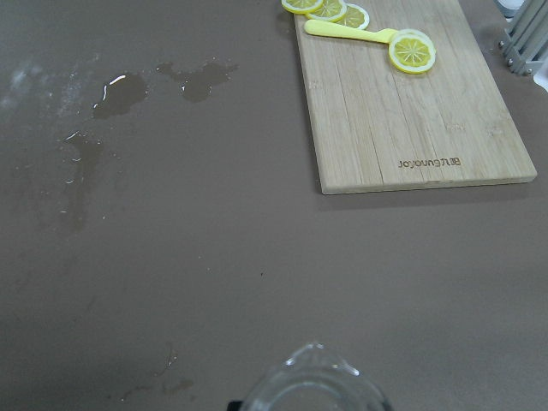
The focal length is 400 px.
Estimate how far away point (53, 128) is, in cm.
45.7
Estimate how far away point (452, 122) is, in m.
0.46
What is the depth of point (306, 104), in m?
0.49
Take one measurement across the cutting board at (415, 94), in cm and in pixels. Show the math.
Real size ≈ 24.0 cm
Endpoints: (309, 110), (494, 83)
Size in the image = √((494 − 309)² + (110 − 83)²) = 187 px
